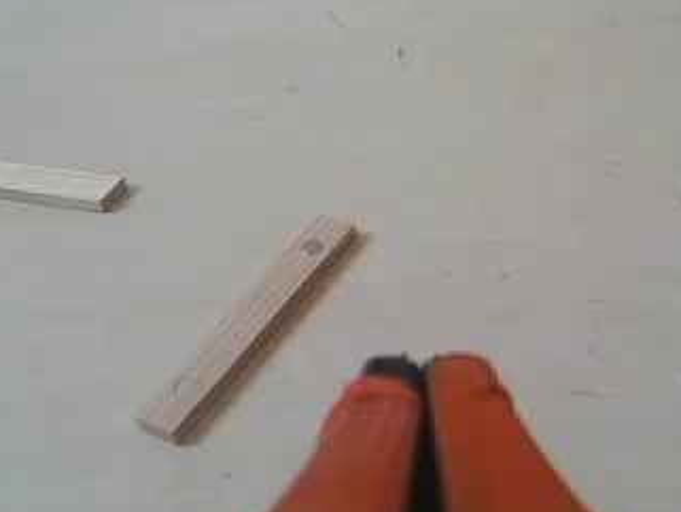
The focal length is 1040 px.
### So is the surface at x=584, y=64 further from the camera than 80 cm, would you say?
No.

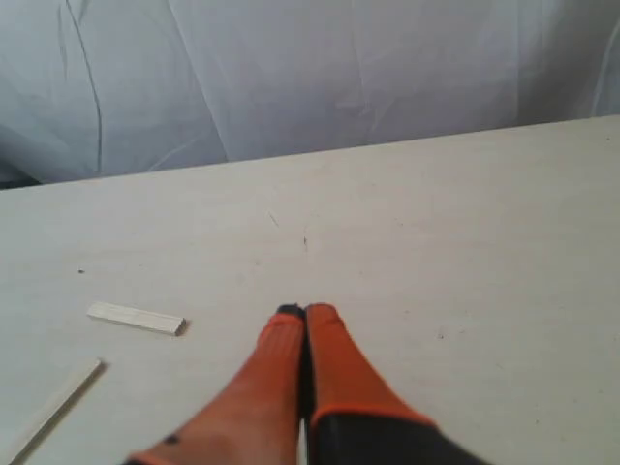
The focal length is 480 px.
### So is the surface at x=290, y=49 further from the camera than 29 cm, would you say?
Yes.

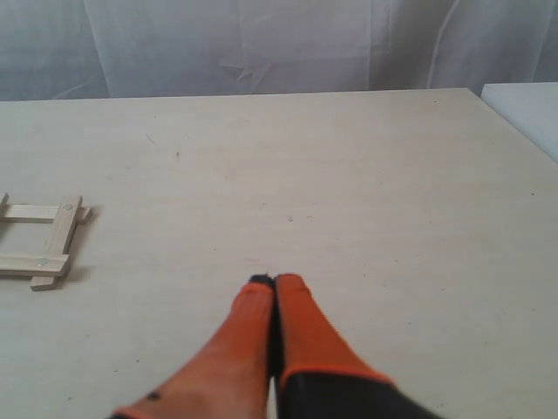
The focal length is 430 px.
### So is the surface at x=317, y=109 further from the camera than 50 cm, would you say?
Yes.

